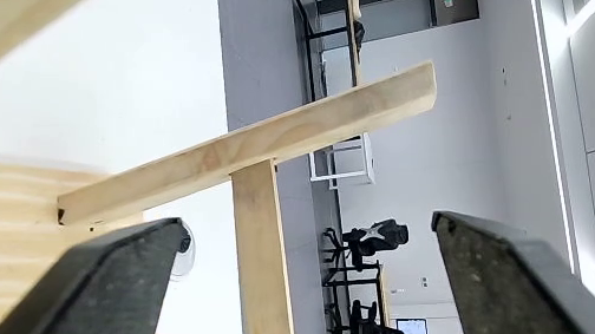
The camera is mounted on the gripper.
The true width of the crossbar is 20 millimeters.
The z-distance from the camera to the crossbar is 182 millimeters.
